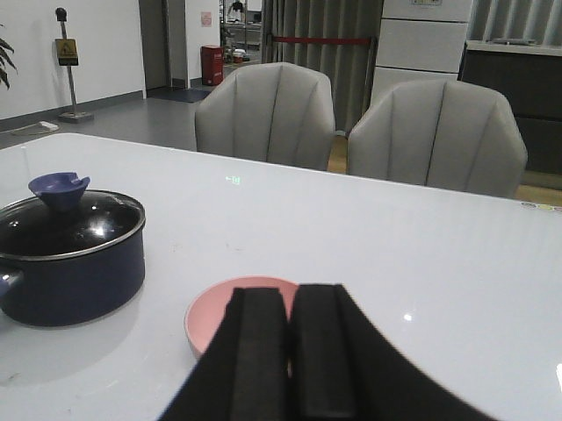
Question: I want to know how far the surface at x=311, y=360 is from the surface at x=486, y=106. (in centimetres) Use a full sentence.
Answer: The distance separating the surface at x=311, y=360 and the surface at x=486, y=106 is roughly 133.0 centimetres.

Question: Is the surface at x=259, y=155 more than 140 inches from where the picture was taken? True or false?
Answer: false

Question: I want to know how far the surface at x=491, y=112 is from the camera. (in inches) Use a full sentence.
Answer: From where the picture was taken, the surface at x=491, y=112 is about 48.1 inches away.

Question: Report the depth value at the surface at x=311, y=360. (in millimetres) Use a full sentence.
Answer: Relative to the camera, the surface at x=311, y=360 sits at a depth of 81 millimetres.

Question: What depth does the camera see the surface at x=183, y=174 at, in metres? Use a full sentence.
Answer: The camera is separated from the surface at x=183, y=174 by 0.917 metres.

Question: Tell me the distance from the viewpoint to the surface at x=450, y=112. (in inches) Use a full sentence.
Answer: The camera sees the surface at x=450, y=112 at a depth of 50.5 inches.

